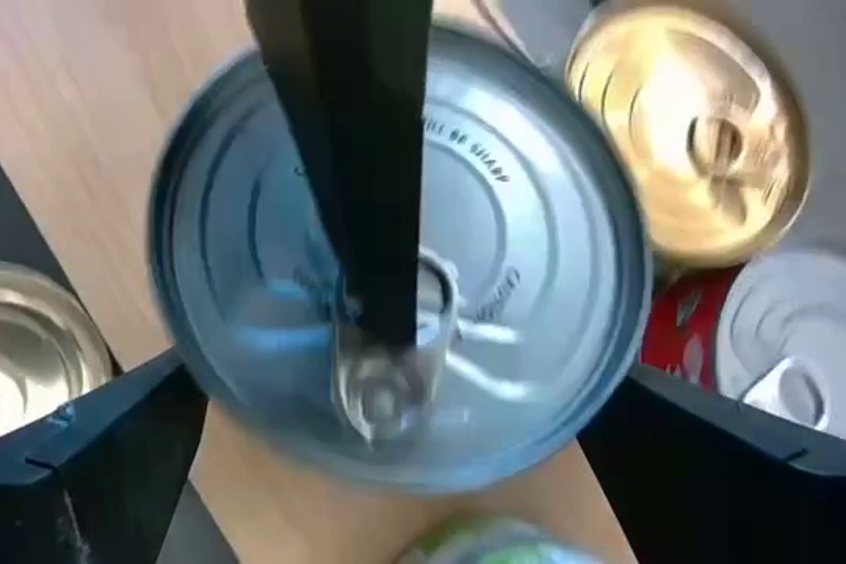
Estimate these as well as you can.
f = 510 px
> Closer to the TCP: the lid at (784, 334) or the silver-lidded tuna tin at (530, 213)?
The silver-lidded tuna tin.
> Give the lateral move that would center the gripper on the gold-lidded tin at (686, 99).
Right by 9.5 centimetres.
> By how much should the gripper move forward to bring its tips level with the gold-lidded tin at (686, 99)?
7.3 centimetres.
